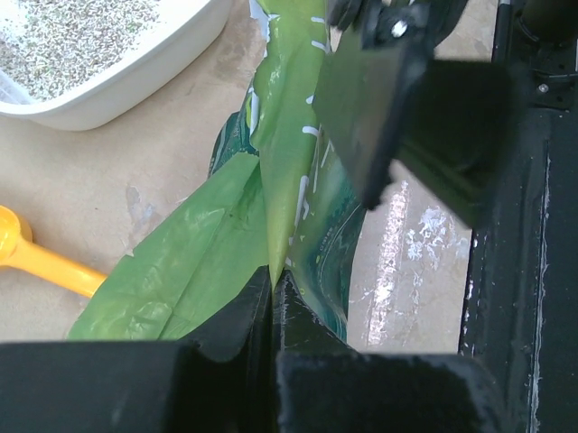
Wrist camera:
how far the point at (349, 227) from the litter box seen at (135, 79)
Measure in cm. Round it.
24 cm
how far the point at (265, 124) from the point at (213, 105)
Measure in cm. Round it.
24 cm
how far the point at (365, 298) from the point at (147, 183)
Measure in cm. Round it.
24 cm
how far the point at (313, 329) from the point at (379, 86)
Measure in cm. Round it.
6 cm
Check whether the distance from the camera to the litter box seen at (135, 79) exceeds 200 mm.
Yes
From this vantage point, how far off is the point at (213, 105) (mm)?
370 mm
